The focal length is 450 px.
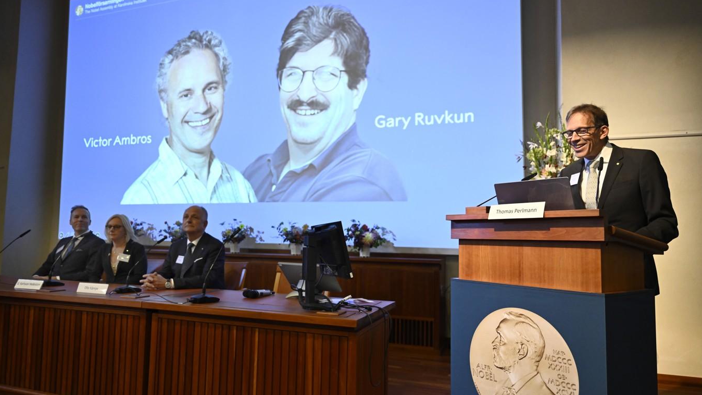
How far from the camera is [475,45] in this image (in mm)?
4232

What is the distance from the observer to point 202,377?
2.26 meters

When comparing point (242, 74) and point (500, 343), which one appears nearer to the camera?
point (500, 343)

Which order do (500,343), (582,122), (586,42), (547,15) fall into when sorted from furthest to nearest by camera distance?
(547,15) → (586,42) → (582,122) → (500,343)

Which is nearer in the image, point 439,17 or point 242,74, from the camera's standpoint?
point 439,17

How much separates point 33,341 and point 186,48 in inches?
151

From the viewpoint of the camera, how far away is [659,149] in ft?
10.9

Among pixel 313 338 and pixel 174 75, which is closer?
pixel 313 338

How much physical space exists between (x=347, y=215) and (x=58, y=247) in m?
2.69

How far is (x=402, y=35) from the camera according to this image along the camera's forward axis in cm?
449

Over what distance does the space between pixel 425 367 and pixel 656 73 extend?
2.83 meters

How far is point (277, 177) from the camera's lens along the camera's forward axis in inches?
194

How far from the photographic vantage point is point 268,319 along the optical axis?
83.8 inches

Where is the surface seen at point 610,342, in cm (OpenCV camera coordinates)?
(73, 41, 126)

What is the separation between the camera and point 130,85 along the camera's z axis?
18.7ft

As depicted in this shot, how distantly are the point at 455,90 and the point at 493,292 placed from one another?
315cm

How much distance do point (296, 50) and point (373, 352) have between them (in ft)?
12.0

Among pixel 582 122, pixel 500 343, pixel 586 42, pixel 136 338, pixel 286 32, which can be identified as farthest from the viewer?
pixel 286 32

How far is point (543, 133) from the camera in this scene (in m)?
3.99

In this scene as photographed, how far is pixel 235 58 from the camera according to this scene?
17.0 ft

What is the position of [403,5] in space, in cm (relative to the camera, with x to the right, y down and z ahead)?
(53, -191, 450)

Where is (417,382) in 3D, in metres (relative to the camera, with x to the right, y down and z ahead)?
(0.47, 1.31, 3.18)

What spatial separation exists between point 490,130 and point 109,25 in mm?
5037
